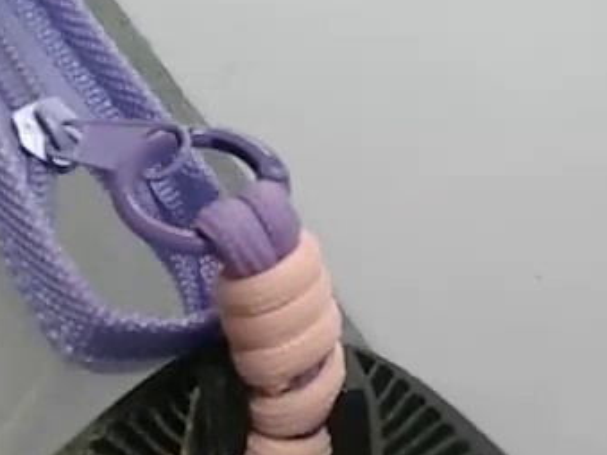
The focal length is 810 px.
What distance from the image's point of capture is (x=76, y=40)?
127mm

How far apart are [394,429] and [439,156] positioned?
0.435m

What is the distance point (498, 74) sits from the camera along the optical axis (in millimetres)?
501

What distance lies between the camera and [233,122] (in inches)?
22.42

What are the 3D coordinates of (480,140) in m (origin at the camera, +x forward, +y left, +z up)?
(0.515, -0.115, 0.056)

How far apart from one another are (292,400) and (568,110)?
427 mm

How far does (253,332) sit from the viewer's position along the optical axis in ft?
0.348

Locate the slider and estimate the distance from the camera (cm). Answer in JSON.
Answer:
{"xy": [54, 133], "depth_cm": 11.9}

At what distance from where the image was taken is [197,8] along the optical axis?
0.560m

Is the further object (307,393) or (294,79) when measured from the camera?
(294,79)

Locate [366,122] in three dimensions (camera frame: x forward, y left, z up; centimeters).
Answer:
(53.8, -4.2, 7.0)

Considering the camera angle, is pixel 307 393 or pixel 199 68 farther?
pixel 199 68

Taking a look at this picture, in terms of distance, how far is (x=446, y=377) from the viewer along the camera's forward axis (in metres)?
0.564

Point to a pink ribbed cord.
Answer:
(278,350)

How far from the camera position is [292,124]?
21.90 inches

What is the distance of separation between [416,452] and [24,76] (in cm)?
7.9

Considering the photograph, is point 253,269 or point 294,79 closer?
point 253,269

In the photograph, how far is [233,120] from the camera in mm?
569
